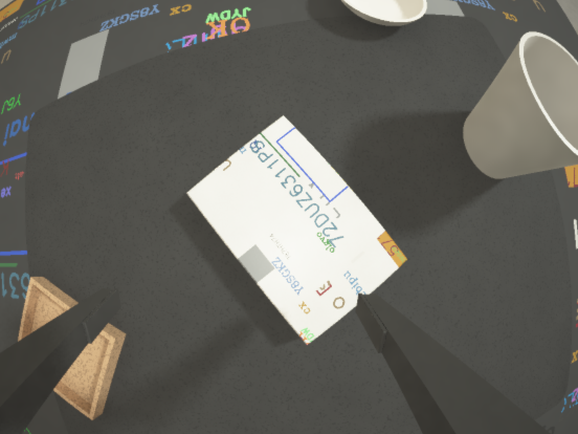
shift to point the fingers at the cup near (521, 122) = 15.2 centimeters right, then 9.0 centimeters up
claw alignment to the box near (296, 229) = 3.2 centimeters right, then 2.0 centimeters up
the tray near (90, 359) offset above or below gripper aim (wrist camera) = 8.6 centimeters down
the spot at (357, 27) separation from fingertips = 23.2 centimeters
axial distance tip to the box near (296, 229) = 5.1 centimeters
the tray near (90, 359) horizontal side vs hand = left
